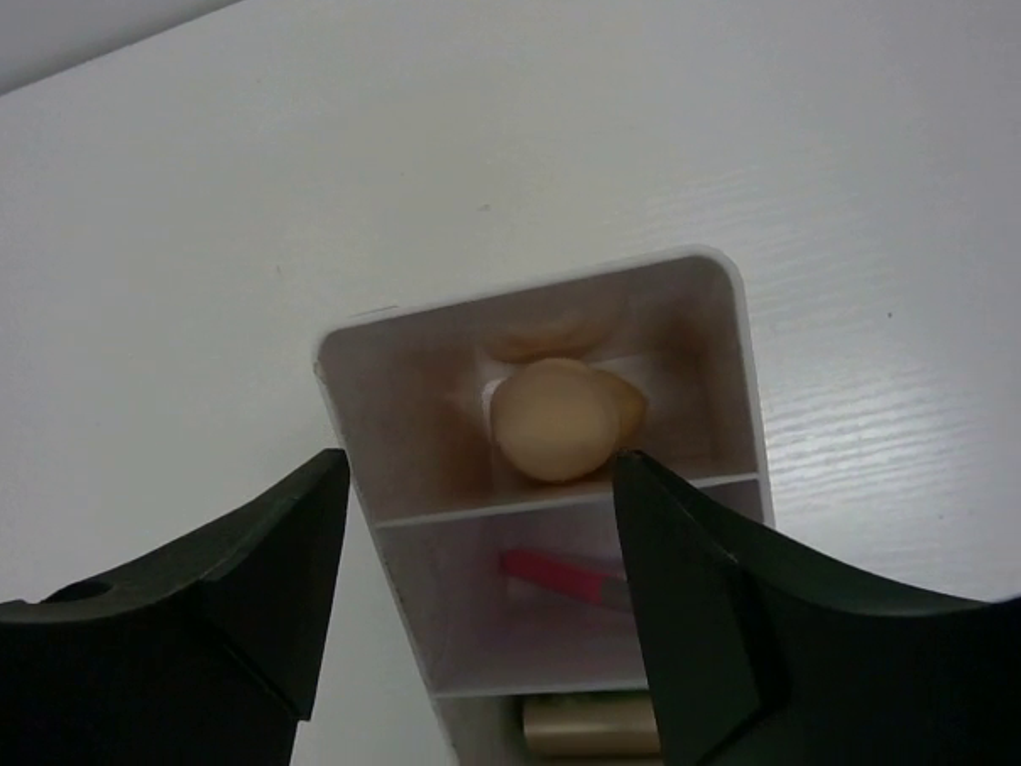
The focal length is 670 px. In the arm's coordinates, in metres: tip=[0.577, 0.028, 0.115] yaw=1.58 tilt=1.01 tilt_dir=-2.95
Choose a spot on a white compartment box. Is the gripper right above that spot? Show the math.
White compartment box: pixel (409, 377)
Going straight down, the gripper lands at: (569, 460)
Offset right in the image: about -0.033 m
Offset up in the image: about 0.025 m
Image right, in the arm's axes = (cos(yaw), sin(yaw)) = (cos(1.58), sin(1.58)) = (-0.009, 1.000)
Image up, in the arm's axes = (-sin(yaw), cos(yaw)) = (-1.000, -0.009)
Move = offset right * image right + offset up * image up = -0.033 * (-0.009, 1.000) + 0.025 * (-1.000, -0.009) = (-0.025, -0.033) m
Goal = tip + move = (0.577, 0.028) + (-0.025, -0.033) = (0.552, -0.005) m
Length of the move = sqrt((-0.025)^2 + (-0.033)^2) = 0.041 m
Lined up (within 0.02 m)? 0.041 >= 0.02, so no
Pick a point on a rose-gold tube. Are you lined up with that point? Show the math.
Rose-gold tube: pixel (590, 724)
Going straight down, the gripper lands at: (569, 460)
Offset right in the image: about 0.010 m
Offset up in the image: about -0.087 m
Image right, in the arm's axes = (cos(yaw), sin(yaw)) = (cos(1.58), sin(1.58)) = (-0.009, 1.000)
Image up, in the arm's axes = (-sin(yaw), cos(yaw)) = (-1.000, -0.009)
Move = offset right * image right + offset up * image up = 0.010 * (-0.009, 1.000) + (-0.087) * (-1.000, -0.009) = (0.087, 0.011) m
Goal = tip + move = (0.577, 0.028) + (0.087, 0.011) = (0.664, 0.039) m
Length of the move = sqrt(0.087^2 + 0.011^2) = 0.088 m
Lined up (within 0.02 m)? 0.088 >= 0.02, so no
